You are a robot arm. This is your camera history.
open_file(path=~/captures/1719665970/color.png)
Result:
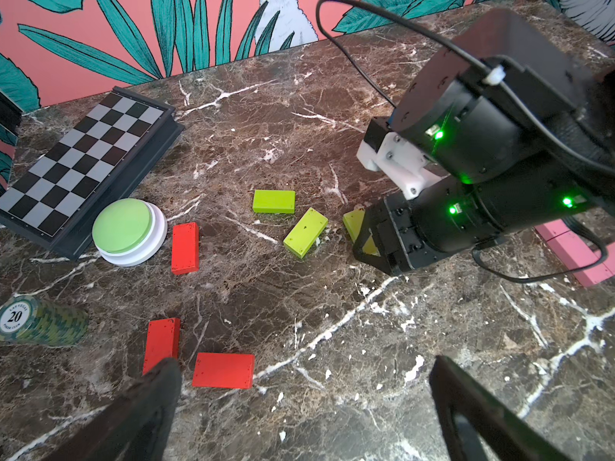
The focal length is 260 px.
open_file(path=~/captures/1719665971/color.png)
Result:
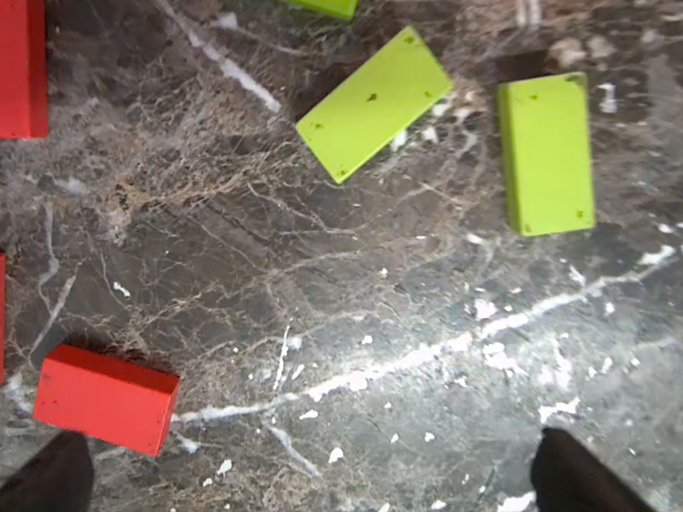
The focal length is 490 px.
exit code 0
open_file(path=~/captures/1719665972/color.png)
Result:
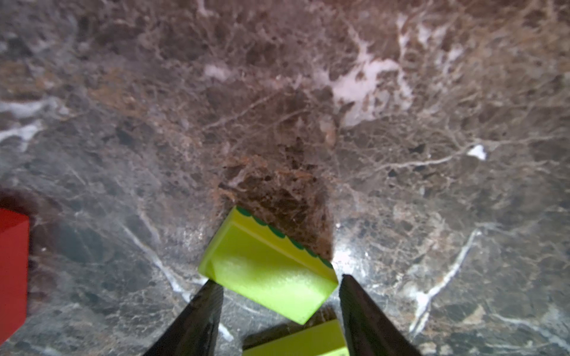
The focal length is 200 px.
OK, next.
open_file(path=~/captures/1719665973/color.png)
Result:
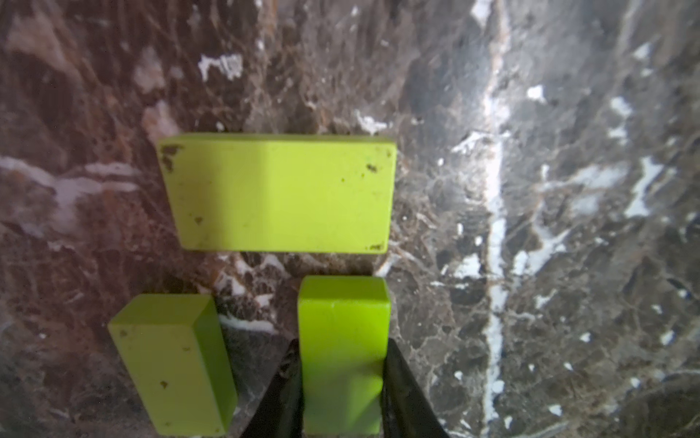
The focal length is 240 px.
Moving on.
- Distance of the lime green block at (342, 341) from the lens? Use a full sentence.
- The distance between the lens and the lime green block at (342, 341) is 77 millimetres.
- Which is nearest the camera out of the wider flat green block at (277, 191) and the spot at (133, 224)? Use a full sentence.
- The nearer to the camera, of the wider flat green block at (277, 191) and the spot at (133, 224), is the wider flat green block at (277, 191).
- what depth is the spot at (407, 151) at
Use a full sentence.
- Measured from the camera, the spot at (407, 151) is 75 millimetres away.
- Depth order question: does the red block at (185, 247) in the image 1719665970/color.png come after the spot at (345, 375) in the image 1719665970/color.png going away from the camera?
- yep
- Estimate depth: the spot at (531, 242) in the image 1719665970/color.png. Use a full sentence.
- The spot at (531, 242) in the image 1719665970/color.png is at a depth of 343 millimetres.
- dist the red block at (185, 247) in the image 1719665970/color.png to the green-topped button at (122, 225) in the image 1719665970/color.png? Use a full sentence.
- The distance from the red block at (185, 247) in the image 1719665970/color.png to the green-topped button at (122, 225) in the image 1719665970/color.png is 81 millimetres.
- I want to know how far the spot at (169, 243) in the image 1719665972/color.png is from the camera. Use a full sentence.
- The spot at (169, 243) in the image 1719665972/color.png appears at a camera distance of 95 millimetres.
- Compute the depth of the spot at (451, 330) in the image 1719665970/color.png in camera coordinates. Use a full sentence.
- The spot at (451, 330) in the image 1719665970/color.png appears at a camera distance of 300 millimetres.
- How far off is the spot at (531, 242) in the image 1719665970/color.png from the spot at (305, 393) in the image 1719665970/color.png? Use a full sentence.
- The segment joining the spot at (305, 393) in the image 1719665970/color.png and the spot at (531, 242) in the image 1719665970/color.png has a length of 337 millimetres.
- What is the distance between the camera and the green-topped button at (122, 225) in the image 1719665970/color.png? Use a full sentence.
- The green-topped button at (122, 225) in the image 1719665970/color.png has a depth from the camera of 320 millimetres.
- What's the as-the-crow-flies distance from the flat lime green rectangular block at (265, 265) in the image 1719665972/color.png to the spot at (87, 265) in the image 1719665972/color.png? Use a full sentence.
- Taking depth into account, the flat lime green rectangular block at (265, 265) in the image 1719665972/color.png and the spot at (87, 265) in the image 1719665972/color.png are 88 millimetres apart.
